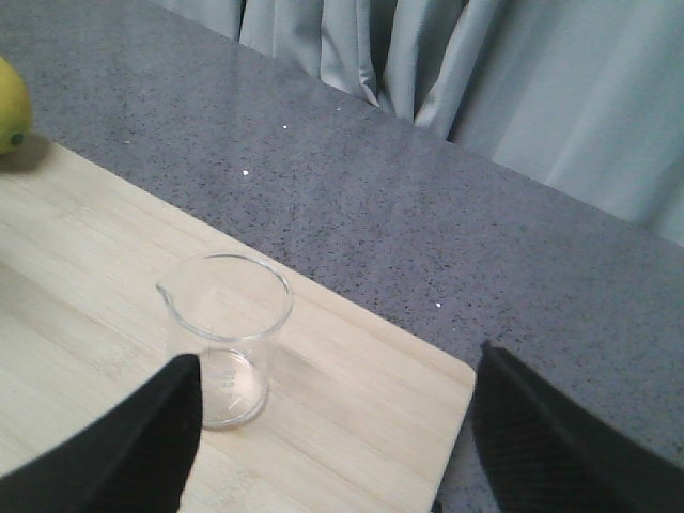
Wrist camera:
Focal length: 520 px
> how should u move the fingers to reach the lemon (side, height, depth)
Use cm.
19.3 to the left, 4.0 up, 22.7 forward
